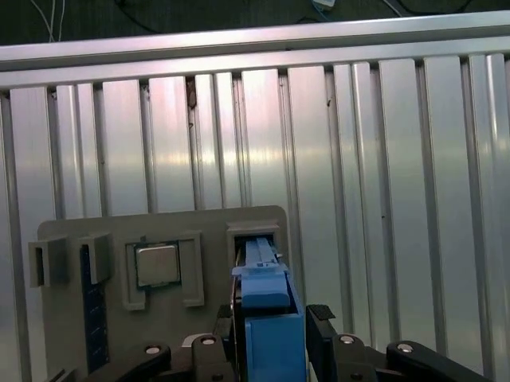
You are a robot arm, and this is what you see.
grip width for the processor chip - 3.2 centimetres
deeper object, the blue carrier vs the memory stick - the memory stick
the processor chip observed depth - 25.1 centimetres
